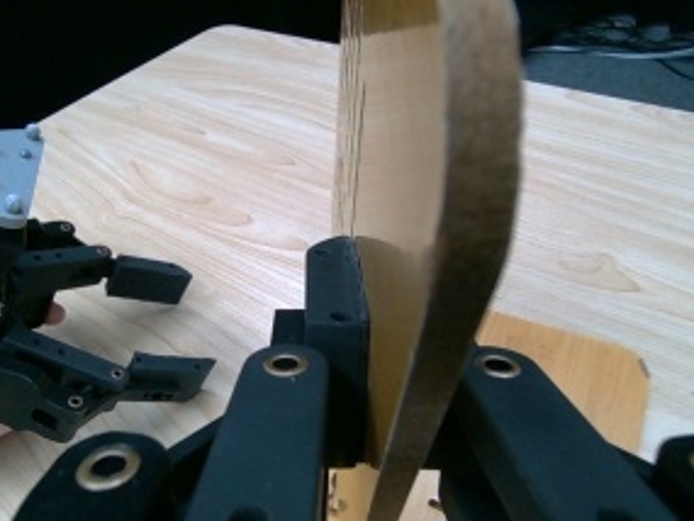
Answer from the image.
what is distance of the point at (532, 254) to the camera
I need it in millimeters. ~290 mm
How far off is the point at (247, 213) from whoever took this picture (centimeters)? ~34.7 cm
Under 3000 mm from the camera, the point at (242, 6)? yes
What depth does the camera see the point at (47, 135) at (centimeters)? ~46.5 cm
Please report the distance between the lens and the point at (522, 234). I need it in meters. ~0.302 m
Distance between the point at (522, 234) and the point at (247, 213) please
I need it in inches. ~6.7 in
